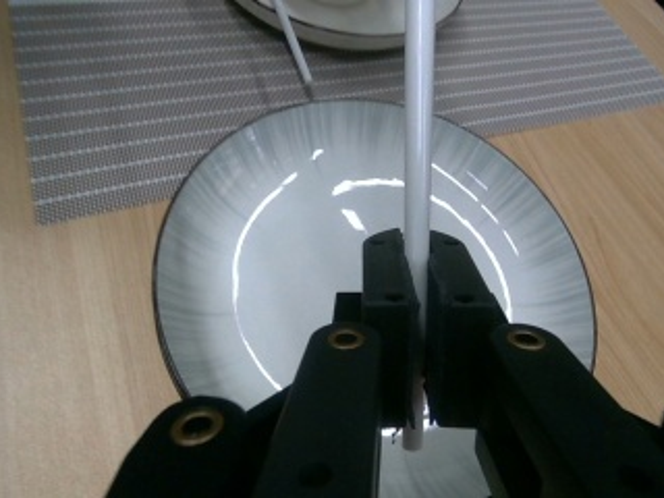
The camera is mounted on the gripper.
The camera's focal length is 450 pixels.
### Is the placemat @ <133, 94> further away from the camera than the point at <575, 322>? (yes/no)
yes

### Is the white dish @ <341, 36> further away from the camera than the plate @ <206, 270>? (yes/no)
yes

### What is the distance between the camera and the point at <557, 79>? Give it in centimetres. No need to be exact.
I'd estimate 32 centimetres.

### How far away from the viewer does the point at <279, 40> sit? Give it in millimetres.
About 292 millimetres.

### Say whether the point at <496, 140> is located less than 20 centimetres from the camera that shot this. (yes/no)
no

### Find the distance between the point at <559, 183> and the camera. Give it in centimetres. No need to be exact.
It's roughly 27 centimetres from the lens.

